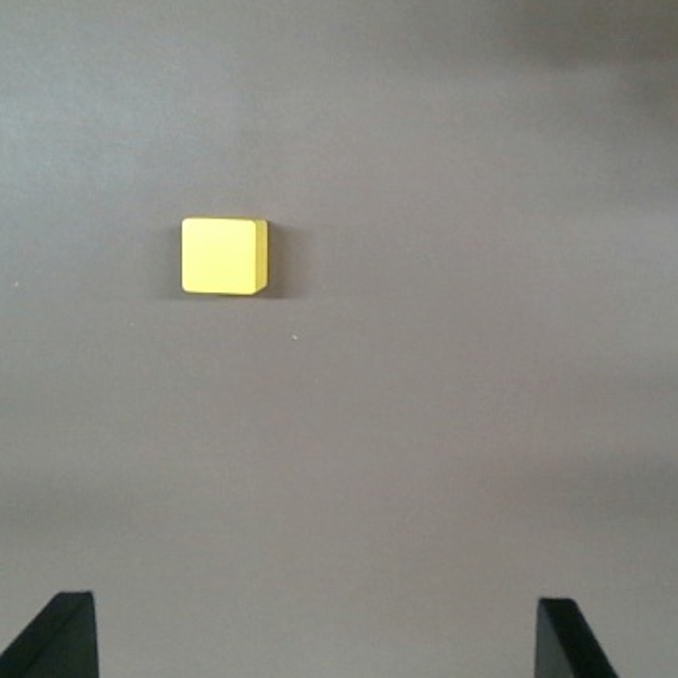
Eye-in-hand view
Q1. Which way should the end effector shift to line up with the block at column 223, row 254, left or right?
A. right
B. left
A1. B

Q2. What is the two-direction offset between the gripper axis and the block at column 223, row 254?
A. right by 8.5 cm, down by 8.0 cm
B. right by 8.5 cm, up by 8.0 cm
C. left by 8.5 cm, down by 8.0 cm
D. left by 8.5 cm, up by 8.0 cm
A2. D

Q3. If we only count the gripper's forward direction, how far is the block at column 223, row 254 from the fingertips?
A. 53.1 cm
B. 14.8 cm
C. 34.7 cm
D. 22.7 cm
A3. C

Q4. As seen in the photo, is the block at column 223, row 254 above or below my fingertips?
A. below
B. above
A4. B

